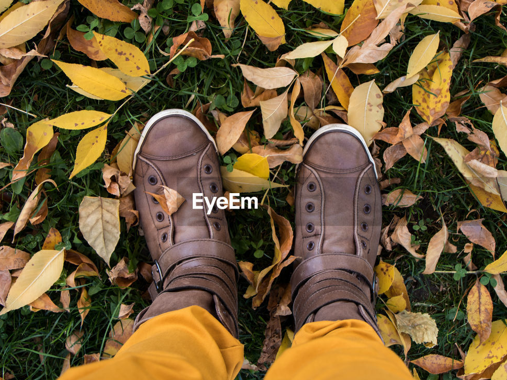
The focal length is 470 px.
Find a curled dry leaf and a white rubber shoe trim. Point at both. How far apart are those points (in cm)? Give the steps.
Curled dry leaf: pixel (100, 224), depth ≈ 55.0 cm
White rubber shoe trim: pixel (166, 115), depth ≈ 56.8 cm
Gap in the image plane ≈ 15.0 cm
Depth gap = 56.8 − 55.0 = 1.8 cm
Distance = √(gap in the image plane² + depth gap²) = √(15.0² + 1.8²) = 15.1 cm
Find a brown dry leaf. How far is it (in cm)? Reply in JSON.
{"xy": [480, 311], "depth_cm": 58.5}
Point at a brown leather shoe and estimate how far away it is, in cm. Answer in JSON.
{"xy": [187, 229], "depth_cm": 59.0}
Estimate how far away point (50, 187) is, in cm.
56.6
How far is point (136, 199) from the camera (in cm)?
59.7
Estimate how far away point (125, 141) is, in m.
0.575
